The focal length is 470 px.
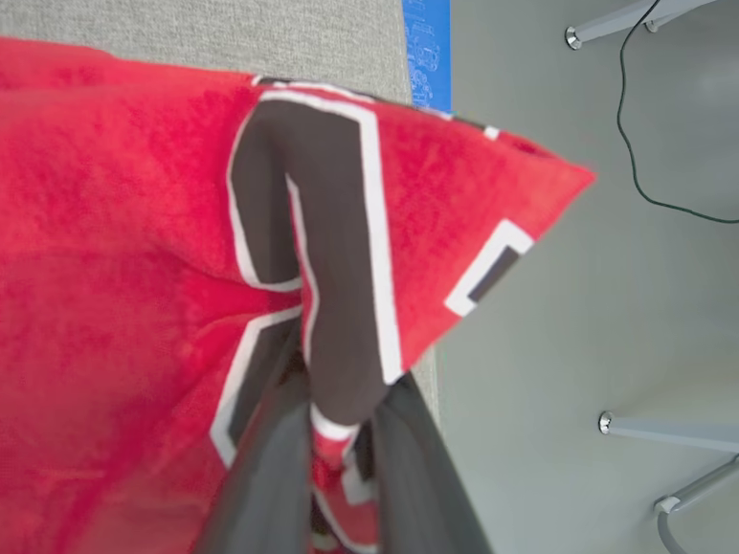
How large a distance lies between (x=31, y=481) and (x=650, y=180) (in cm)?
123.1

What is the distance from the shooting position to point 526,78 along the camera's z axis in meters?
0.937

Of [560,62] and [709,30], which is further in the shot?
[709,30]

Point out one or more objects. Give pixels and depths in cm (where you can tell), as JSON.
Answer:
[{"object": "black cable", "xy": [619, 118]}, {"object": "garment", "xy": [0, 291], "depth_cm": 12.6}, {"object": "blue sheet", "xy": [427, 46]}]

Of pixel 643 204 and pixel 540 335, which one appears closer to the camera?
pixel 540 335

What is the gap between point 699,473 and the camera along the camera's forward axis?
1211 mm

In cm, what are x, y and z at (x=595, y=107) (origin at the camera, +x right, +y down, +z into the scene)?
(47.1, -35.6, 102.4)

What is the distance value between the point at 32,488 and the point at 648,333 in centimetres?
118.4

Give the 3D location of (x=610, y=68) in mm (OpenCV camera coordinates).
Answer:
(514, -449, 1047)

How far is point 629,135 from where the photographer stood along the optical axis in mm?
1065

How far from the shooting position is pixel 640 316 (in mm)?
1069

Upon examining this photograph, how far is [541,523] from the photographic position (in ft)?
3.060

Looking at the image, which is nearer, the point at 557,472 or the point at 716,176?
the point at 557,472

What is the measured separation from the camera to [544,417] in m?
0.936

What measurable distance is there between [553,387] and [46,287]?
0.956 metres

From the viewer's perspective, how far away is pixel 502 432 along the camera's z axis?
0.889 m

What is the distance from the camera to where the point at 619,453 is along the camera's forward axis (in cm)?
104.7

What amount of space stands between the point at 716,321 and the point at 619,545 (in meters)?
0.570
